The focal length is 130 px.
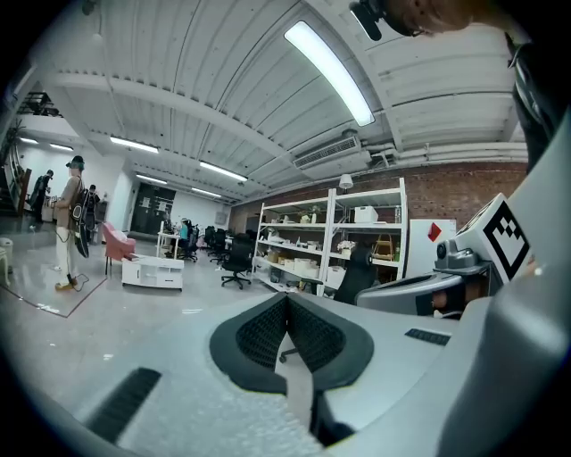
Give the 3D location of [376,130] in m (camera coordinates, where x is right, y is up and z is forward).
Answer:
(1.428, 1.480, 1.604)

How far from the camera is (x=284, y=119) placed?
1.799 m

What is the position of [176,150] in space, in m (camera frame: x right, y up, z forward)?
(-2.841, 1.956, 2.664)

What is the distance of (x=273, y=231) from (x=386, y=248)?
2.518 meters

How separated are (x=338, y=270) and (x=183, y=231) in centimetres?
436.0

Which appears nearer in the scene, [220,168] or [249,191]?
[220,168]

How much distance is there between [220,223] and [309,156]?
5.411 meters

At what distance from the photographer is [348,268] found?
1347 millimetres

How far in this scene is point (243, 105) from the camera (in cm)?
157.2

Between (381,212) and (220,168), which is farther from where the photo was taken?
(220,168)

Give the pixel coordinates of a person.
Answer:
[70, 222]

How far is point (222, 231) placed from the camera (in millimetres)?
4749

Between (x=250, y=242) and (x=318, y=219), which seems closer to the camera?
(x=318, y=219)

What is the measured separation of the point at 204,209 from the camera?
18.732ft

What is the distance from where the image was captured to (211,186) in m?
5.301

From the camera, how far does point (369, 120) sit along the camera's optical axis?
113.1 cm

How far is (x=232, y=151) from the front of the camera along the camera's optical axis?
2.773 meters

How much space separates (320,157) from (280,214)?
6.765 ft
